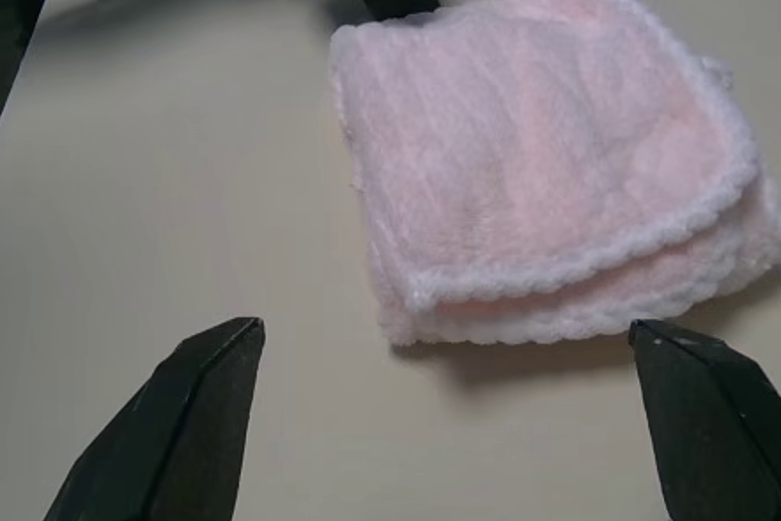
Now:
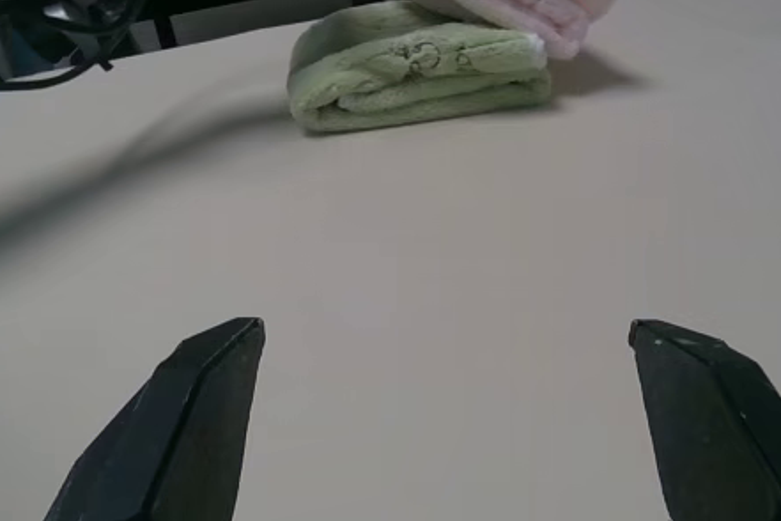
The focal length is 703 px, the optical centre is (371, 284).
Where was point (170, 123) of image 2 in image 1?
out of view
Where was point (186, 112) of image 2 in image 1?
out of view
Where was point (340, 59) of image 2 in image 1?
out of view
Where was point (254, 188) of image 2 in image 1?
out of view
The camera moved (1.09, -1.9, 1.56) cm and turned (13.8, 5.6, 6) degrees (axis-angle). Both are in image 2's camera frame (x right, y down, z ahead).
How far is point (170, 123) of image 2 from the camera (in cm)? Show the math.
Same point in image 1: out of view, so can't triangulate
Estimated depth ≈ 52.0 cm
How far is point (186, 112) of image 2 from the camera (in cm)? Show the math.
Same point in image 1: out of view, so can't triangulate
Estimated depth ≈ 53.3 cm
